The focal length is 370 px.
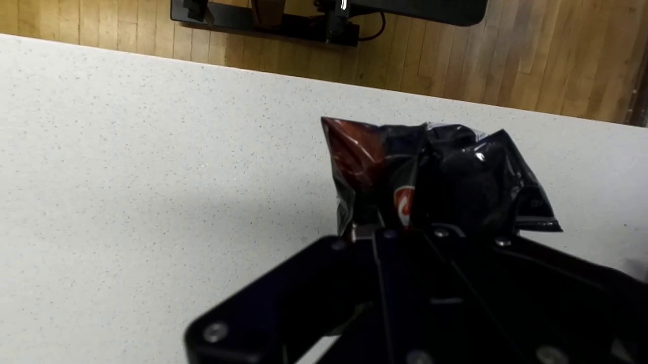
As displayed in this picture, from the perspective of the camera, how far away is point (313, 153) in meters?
0.528

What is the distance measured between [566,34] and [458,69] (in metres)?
0.437

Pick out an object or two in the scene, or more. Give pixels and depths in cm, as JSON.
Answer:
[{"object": "counter", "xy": [152, 152], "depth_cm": 49.6}]

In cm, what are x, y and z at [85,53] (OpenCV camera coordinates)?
(-29.7, -15.9, 45.8)

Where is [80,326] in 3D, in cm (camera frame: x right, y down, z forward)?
(-35.1, 20.7, 52.9)

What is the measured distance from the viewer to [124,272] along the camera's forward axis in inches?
20.60

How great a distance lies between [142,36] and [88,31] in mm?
163

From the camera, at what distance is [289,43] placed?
1235mm

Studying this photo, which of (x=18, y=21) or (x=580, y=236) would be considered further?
(x=18, y=21)

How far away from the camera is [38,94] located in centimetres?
46.1

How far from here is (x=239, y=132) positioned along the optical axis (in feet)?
1.662

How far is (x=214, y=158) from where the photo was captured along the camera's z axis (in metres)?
0.509

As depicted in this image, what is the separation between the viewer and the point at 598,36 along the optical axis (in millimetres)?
1387

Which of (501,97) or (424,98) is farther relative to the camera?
(501,97)

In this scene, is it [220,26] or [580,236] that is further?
[220,26]

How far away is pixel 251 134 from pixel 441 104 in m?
0.274

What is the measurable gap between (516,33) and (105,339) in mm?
1494

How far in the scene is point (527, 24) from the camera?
1339 mm
